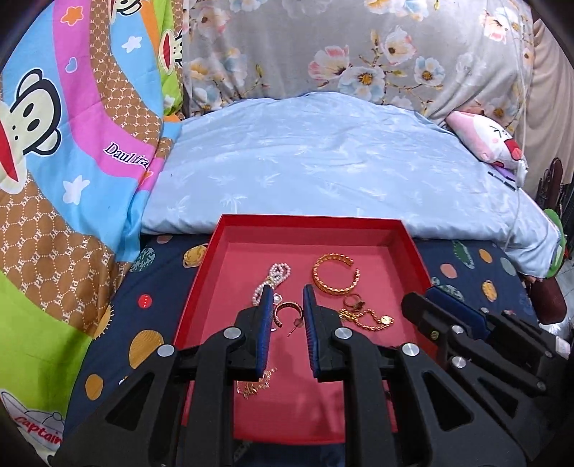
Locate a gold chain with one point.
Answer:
(365, 317)

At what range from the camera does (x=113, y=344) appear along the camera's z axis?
0.17 m

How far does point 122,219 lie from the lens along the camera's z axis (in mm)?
255

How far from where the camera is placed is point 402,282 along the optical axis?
0.24 metres

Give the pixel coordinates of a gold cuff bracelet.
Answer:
(335, 274)

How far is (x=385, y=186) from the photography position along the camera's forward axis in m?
0.36

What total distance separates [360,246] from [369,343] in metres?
0.23

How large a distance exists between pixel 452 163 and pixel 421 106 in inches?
20.00

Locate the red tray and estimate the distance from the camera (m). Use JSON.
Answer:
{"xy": [308, 224], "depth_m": 0.276}

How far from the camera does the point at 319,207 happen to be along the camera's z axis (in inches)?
12.19

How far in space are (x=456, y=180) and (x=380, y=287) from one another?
0.41 m

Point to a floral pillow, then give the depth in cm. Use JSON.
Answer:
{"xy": [358, 54], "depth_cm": 66.2}

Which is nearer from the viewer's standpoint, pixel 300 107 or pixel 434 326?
pixel 434 326

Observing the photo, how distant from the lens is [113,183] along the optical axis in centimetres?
28.7

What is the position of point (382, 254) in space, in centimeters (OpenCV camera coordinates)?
(13.2, 2.8, 28.4)

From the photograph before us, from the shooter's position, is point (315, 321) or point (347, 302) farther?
point (347, 302)

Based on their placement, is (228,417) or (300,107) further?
(300,107)

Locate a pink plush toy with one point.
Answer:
(492, 140)

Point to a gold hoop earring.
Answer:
(287, 311)

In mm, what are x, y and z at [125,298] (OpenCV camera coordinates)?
(-214, 86, 227)

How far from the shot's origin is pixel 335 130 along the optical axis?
591 millimetres

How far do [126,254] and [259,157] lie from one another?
0.996 ft

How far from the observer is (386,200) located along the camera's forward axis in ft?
1.07
